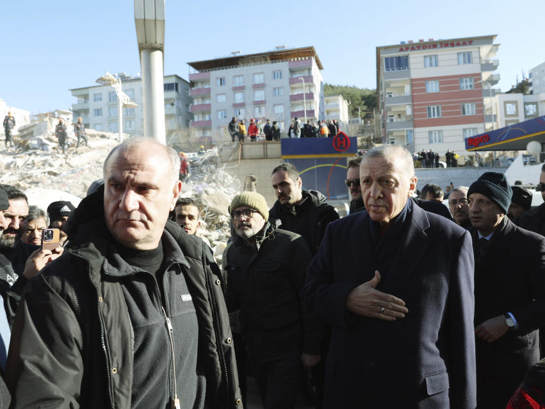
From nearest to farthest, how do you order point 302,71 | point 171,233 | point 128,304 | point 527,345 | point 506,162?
point 128,304, point 171,233, point 527,345, point 506,162, point 302,71

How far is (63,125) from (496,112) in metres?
67.0

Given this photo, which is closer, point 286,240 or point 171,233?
point 171,233

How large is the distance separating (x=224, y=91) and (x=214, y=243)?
191 feet

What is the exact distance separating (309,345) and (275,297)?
0.49m

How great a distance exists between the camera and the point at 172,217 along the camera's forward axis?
4.52m

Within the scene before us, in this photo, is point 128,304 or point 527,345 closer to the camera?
point 128,304

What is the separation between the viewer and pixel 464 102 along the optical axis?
175 feet

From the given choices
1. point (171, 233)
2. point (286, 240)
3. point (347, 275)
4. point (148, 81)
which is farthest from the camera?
point (148, 81)

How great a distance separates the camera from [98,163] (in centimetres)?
3015

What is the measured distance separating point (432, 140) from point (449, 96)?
5.62 metres

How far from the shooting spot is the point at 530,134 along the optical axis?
33.2 metres

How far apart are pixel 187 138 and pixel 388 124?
83.2 feet

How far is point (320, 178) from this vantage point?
2528 centimetres

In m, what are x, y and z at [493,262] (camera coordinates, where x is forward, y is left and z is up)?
(3.28, -1.67, -0.44)

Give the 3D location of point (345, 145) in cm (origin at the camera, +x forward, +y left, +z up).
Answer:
(2553, -433, 348)

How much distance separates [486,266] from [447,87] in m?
56.1

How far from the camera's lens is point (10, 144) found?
37.0m

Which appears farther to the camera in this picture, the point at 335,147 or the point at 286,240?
the point at 335,147

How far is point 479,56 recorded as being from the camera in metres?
53.1

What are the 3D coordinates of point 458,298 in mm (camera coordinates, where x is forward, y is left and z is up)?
(2428, -1044, -527)

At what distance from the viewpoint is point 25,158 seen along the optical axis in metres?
32.1

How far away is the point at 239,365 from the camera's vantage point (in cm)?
356
